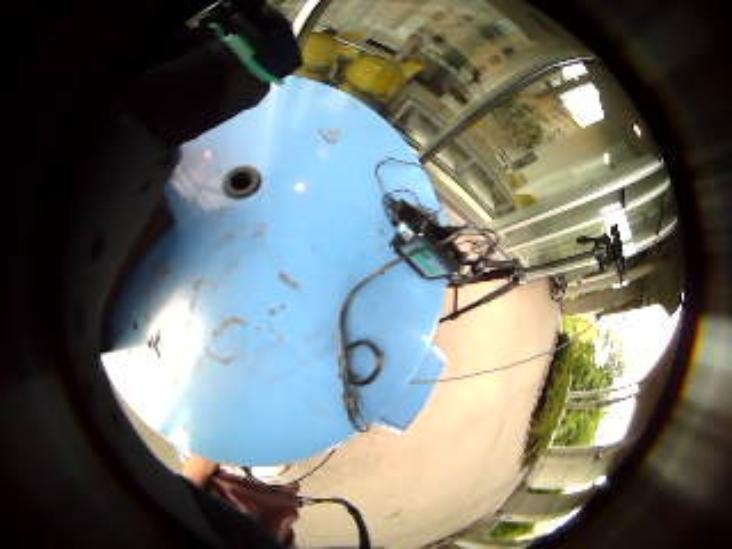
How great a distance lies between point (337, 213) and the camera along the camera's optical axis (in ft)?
1.131

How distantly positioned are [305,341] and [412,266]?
10.87 inches

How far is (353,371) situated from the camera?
288mm

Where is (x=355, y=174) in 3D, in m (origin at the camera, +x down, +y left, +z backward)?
(-0.219, 0.039, -0.392)

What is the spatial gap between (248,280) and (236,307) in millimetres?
46

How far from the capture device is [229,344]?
19.6 centimetres

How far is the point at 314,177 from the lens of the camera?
1.088 feet

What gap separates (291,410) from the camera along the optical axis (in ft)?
0.700

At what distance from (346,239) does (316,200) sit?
0.100m

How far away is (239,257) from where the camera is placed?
23.0 cm

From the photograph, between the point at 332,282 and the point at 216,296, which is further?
the point at 332,282

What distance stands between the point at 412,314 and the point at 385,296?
88 millimetres

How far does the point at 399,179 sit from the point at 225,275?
488 millimetres

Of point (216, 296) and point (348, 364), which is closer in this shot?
point (216, 296)

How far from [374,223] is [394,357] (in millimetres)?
303

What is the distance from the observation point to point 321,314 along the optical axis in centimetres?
28.5

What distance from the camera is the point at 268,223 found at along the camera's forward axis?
26.7 centimetres

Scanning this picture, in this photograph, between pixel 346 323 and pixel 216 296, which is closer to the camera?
pixel 216 296

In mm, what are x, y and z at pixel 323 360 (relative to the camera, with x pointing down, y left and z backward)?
(165, 82, -267)

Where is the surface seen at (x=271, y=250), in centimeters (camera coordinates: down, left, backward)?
(-2.3, 16.7, -26.2)

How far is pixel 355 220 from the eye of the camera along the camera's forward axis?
0.364 m
